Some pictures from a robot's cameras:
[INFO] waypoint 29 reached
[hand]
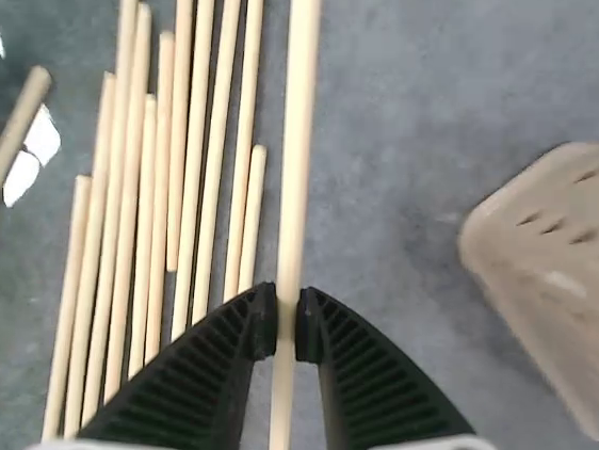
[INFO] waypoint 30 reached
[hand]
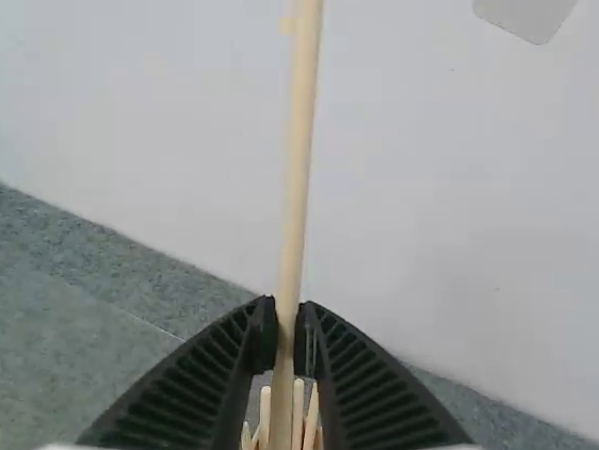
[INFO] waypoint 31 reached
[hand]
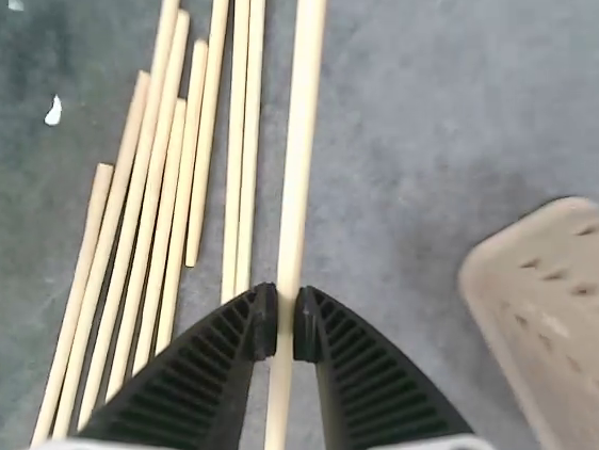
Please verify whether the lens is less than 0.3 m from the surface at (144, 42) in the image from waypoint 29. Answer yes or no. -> yes
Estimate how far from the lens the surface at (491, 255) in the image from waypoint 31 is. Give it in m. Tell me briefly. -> It's 0.215 m away.
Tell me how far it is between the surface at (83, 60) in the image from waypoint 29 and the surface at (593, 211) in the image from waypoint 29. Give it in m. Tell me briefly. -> Roughly 0.188 m in a straight line.
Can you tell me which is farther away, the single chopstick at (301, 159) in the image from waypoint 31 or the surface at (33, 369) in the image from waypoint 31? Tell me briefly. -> It's the surface at (33, 369) in the image from waypoint 31.
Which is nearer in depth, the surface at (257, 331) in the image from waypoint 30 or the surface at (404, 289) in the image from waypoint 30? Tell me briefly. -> The surface at (257, 331) in the image from waypoint 30 is the nearer one.
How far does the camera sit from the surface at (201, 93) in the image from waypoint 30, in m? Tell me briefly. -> The camera is 0.428 m from the surface at (201, 93) in the image from waypoint 30.
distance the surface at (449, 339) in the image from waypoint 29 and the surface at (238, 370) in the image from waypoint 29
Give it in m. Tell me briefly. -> They're about 0.147 m apart.
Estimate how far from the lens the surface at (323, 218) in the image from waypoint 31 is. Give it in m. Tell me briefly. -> Roughly 0.214 m from the viewpoint.
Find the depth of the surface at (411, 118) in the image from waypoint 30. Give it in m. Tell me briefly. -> Close to 0.377 m.
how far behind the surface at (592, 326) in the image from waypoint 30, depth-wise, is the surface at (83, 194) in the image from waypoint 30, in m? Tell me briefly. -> 0.113 m, approximately.
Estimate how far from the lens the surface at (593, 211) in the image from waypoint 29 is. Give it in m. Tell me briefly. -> 0.155 m.
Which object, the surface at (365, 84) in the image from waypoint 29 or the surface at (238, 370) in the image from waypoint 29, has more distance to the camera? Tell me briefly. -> That would be the surface at (365, 84) in the image from waypoint 29.
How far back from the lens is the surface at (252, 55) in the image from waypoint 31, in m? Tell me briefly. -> Somewhere near 0.192 m.
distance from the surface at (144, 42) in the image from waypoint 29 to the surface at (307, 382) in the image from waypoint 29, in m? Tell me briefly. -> About 0.156 m.
